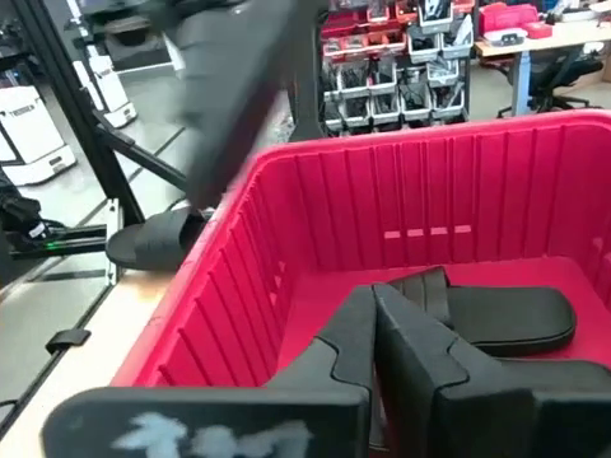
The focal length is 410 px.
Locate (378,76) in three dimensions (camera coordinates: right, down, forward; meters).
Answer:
(0.388, -0.802, 2.158)

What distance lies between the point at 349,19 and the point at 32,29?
5.821 ft

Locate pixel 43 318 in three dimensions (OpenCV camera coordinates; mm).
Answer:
(-1312, 452, 2135)

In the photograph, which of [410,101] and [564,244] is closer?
[564,244]

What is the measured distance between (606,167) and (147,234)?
0.638m

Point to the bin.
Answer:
(456, 191)

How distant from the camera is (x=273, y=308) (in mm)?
490

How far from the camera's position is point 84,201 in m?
3.138

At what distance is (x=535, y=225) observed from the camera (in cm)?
52.2

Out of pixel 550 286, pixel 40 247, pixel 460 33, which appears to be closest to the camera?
pixel 550 286

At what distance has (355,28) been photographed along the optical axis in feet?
6.841

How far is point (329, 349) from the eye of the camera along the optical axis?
2.69 inches

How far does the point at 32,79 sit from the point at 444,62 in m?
3.457

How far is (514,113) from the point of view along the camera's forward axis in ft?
7.788

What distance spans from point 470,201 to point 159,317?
39.6cm

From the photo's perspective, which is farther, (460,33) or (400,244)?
(460,33)

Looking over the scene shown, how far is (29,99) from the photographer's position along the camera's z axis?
139.46 inches

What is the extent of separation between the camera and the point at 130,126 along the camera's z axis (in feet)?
14.823
